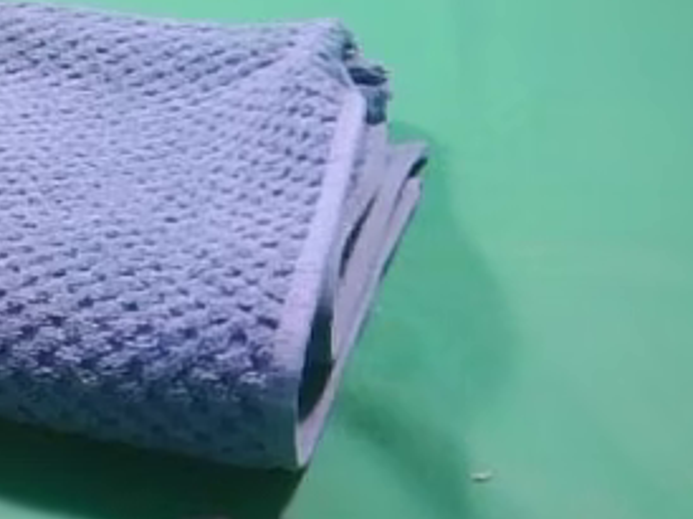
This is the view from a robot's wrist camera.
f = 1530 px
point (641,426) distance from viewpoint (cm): 37.3
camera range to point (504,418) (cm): 36.9
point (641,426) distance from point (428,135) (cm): 13.4
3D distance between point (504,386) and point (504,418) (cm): 1.2
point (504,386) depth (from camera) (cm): 37.9
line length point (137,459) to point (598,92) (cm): 22.2
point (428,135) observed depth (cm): 47.3
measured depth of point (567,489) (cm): 35.1
